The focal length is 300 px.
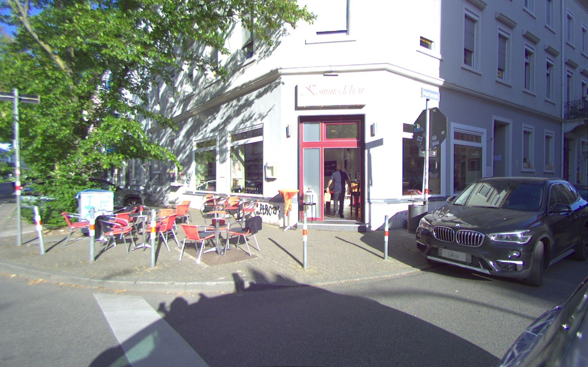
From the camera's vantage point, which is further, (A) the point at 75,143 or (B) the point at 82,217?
(A) the point at 75,143

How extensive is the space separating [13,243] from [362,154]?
898cm

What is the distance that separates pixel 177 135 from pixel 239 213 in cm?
742

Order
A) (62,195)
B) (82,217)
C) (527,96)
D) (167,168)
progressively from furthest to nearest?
1. (167,168)
2. (527,96)
3. (62,195)
4. (82,217)

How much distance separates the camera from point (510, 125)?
1319 centimetres

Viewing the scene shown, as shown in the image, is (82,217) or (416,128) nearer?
(416,128)

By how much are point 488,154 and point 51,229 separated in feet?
49.6

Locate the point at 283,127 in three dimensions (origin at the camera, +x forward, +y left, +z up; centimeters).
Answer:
(911, 20, 151)

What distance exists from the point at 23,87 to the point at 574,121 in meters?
23.8

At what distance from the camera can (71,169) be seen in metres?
8.61

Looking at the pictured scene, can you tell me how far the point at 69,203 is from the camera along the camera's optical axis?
829 centimetres

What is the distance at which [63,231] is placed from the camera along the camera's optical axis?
8.18 metres

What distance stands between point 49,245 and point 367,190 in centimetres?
797

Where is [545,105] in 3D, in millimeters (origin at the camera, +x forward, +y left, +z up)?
(14967, -12583, 3530)

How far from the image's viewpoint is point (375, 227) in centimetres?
867

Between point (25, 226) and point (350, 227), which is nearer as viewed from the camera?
point (350, 227)

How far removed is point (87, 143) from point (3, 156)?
6.76ft

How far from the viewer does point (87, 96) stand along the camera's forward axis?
9138mm

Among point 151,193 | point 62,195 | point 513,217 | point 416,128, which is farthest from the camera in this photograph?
point 151,193

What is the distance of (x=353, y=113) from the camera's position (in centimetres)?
904

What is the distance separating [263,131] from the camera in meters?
9.87

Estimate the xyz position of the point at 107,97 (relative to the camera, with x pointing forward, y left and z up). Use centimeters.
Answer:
(910, 548, 237)

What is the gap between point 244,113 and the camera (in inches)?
425
